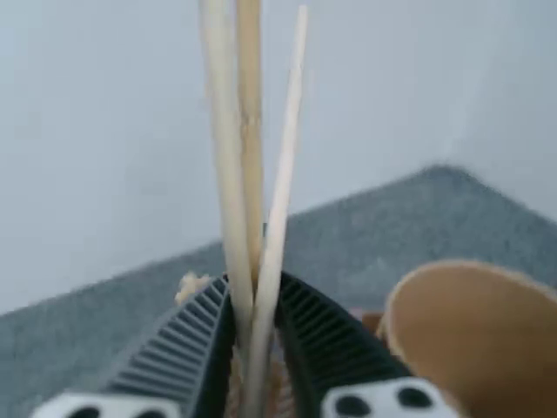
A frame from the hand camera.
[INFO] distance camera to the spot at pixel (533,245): 49.0 cm
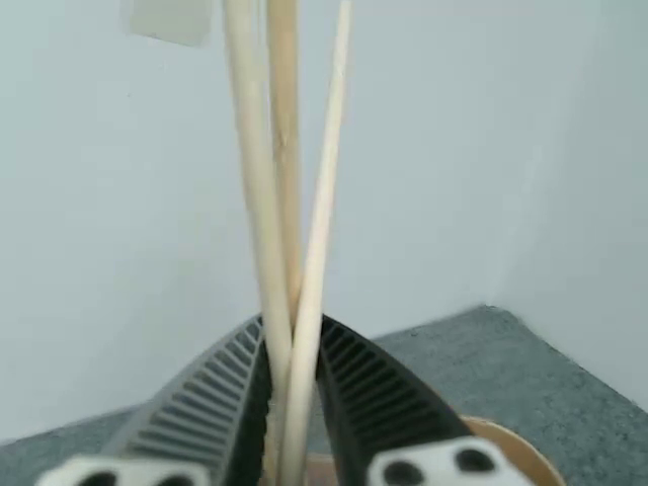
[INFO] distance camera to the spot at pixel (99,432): 41.7 cm
